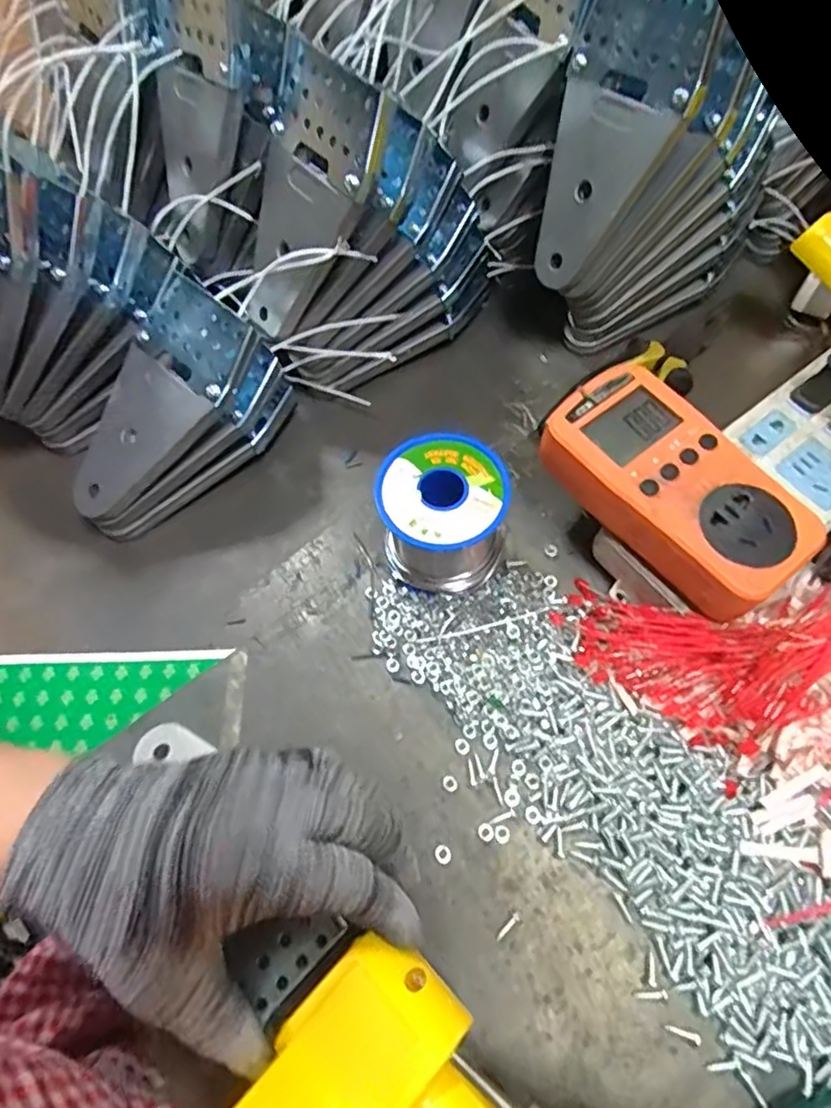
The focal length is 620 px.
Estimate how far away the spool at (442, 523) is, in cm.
33.1
